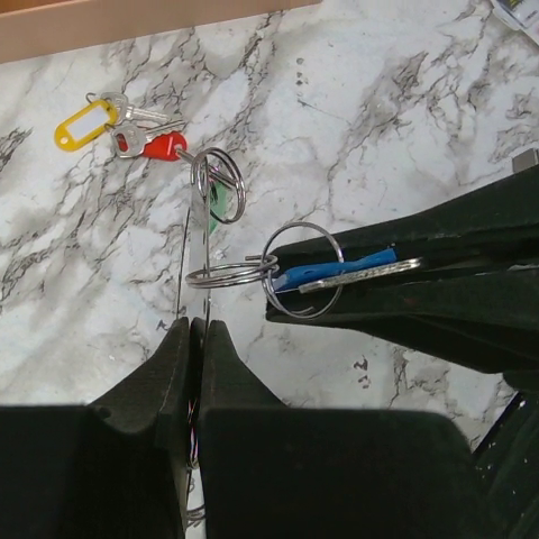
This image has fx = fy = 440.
Q1. How wide does the hand have to open to take the yellow tag @ (x=84, y=126), in cm? Number only.
A1. 2.2

Q2. How long is the yellow tag @ (x=84, y=126) at its longest point, in cm? Number only.
A2. 4.8

Q3. Depth to the yellow tag @ (x=84, y=126), please. Measure in cm. Number only.
A3. 31.3

